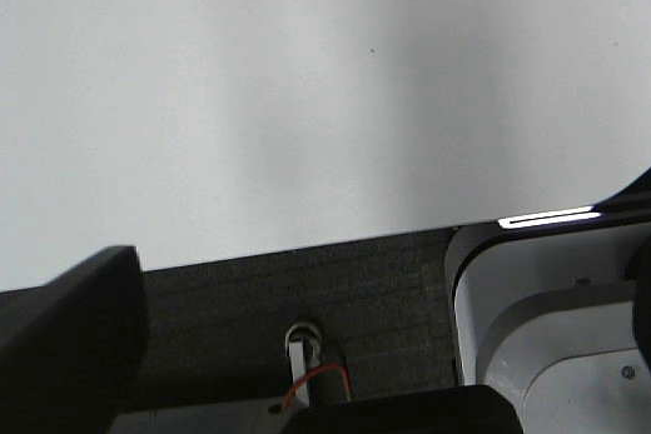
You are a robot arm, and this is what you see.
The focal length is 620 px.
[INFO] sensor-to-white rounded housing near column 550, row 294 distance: 440 mm
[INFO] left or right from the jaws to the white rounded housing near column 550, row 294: right
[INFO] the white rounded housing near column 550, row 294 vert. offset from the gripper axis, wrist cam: 194 mm down
